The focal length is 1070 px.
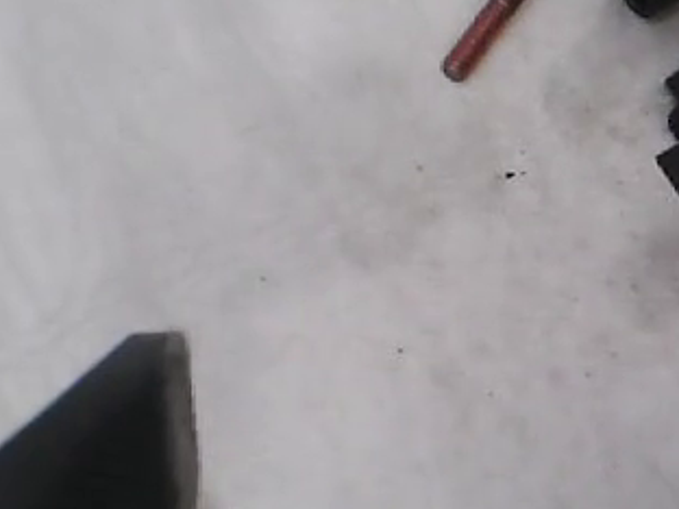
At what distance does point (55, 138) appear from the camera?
1.001ft

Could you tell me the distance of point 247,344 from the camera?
30.4 centimetres

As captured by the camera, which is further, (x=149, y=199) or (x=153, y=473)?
(x=149, y=199)

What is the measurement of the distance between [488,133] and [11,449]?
0.248 meters

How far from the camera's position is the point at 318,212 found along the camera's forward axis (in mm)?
314

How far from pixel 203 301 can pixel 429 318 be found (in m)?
0.064

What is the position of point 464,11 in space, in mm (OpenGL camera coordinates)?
(39, 77, -334)

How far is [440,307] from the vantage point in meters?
0.314

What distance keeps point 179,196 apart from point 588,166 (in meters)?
0.125

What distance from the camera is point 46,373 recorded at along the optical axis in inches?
11.58

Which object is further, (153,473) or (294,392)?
(294,392)

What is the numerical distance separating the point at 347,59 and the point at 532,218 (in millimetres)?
74

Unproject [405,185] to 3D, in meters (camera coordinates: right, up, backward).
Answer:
(0.020, 0.020, -0.320)

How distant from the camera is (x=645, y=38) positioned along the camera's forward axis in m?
0.342

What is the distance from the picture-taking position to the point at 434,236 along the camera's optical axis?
31.8 cm

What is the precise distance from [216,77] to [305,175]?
1.54 inches

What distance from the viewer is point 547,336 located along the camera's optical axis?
31.8cm

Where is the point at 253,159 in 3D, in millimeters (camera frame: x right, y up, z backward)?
(-25, 27, -313)

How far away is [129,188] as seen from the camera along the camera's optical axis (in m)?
0.306

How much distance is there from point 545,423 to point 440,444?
3.1cm
